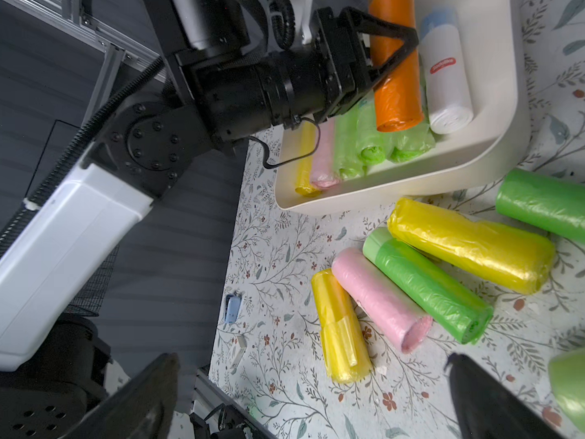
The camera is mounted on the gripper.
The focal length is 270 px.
(1) Sharing only one half of the picture, right or left, which half would mostly leave out the pink roll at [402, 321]?
Solution: left
(2) Is less or more of the pink roll found on the photo's right half than on its left half?
Solution: more
